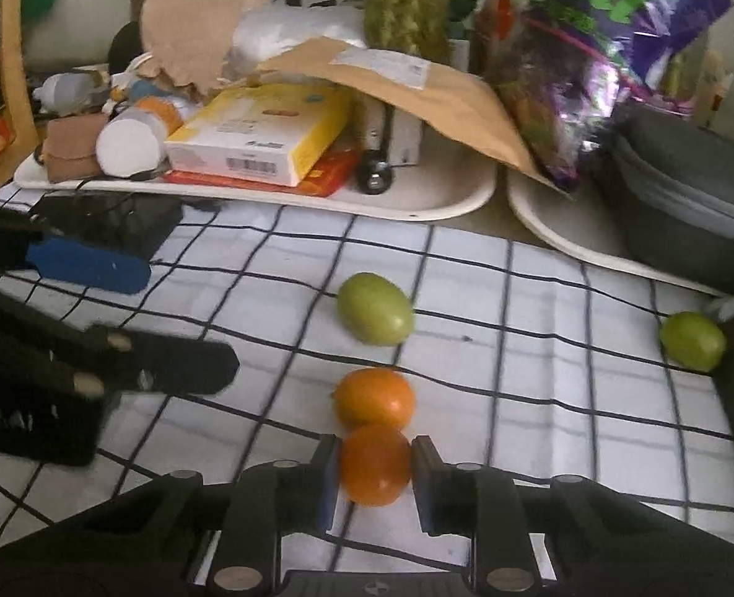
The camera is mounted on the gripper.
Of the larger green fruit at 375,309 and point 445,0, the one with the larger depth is point 445,0.
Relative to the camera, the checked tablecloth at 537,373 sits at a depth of 0.202 m.
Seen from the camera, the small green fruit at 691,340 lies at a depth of 0.195 m.
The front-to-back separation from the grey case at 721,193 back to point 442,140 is 0.154 m.
